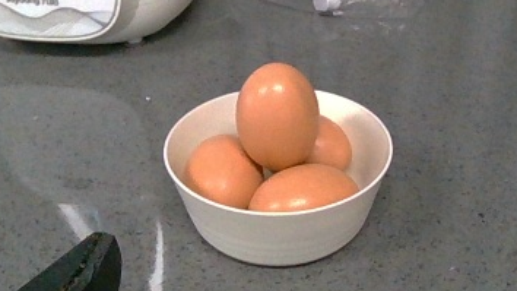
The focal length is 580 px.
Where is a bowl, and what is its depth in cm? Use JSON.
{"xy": [249, 236], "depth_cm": 26.9}
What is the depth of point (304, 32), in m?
0.556
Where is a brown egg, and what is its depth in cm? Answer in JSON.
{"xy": [278, 107], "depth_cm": 28.2}
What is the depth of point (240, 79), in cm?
46.9
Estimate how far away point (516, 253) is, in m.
0.298
